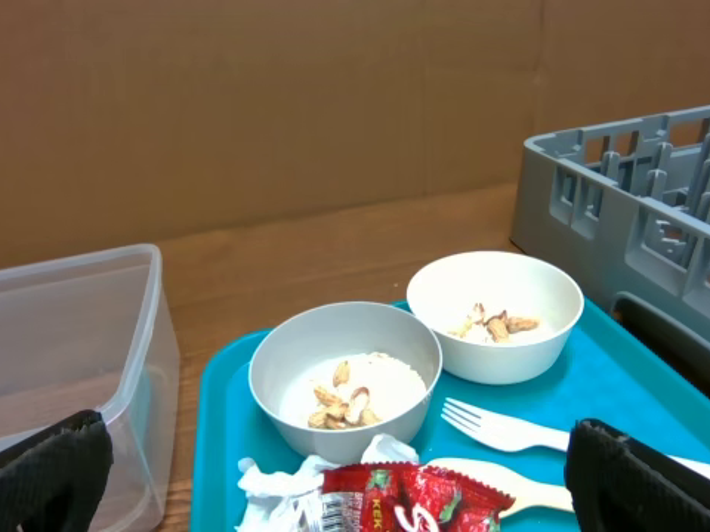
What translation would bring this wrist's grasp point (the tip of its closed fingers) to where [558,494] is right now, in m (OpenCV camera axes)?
(0.109, 0.084, 0.155)

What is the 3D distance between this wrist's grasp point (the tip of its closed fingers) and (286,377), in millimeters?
243

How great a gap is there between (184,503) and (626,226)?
0.35 meters

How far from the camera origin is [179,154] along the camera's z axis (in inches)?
22.13

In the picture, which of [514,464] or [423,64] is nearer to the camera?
[514,464]

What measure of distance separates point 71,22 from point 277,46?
0.690 feet

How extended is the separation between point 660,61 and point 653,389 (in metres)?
0.48

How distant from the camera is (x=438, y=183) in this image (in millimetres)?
636

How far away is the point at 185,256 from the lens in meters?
0.55

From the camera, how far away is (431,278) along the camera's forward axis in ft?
1.25

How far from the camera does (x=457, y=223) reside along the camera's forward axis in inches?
22.00

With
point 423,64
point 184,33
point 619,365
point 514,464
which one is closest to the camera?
point 514,464

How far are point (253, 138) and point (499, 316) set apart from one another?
0.36 meters

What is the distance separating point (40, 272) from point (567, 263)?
422 mm

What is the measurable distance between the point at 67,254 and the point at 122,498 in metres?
0.46

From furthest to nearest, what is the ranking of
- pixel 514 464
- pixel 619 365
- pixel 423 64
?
pixel 423 64 > pixel 619 365 > pixel 514 464

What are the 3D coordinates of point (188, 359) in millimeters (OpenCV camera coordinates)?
(-137, 77, 391)

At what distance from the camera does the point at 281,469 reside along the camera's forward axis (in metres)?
0.29

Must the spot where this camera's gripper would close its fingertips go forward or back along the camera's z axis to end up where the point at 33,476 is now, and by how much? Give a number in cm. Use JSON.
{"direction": "back", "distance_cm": 2.4}

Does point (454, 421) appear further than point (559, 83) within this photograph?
No

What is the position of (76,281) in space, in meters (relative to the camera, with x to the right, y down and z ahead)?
(-0.206, 0.011, 0.346)

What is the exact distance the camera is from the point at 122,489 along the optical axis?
0.779 ft

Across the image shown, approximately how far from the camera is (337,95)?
561 millimetres

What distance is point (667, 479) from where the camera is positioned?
0.229ft

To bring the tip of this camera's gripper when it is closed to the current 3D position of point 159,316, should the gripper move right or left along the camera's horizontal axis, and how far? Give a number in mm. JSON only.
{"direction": "left", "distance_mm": 123}

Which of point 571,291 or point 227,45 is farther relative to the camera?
point 227,45

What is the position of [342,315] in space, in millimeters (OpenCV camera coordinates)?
(-10, 36, 353)
